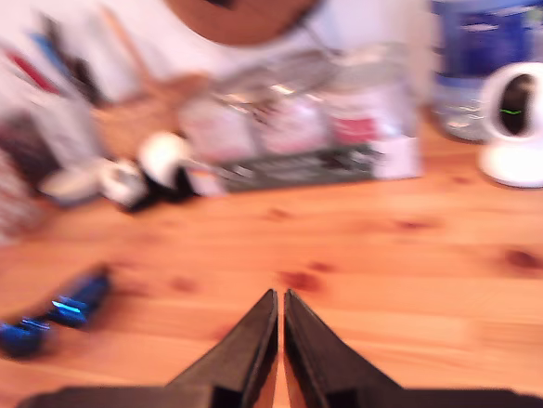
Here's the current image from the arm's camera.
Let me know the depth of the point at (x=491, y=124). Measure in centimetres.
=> 43.9
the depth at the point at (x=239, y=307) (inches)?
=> 15.6
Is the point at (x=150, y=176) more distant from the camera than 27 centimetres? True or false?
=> true
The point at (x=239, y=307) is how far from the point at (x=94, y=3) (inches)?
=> 26.7
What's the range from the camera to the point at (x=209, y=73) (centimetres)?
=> 74.2
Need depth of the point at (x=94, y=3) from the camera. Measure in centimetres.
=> 78.7
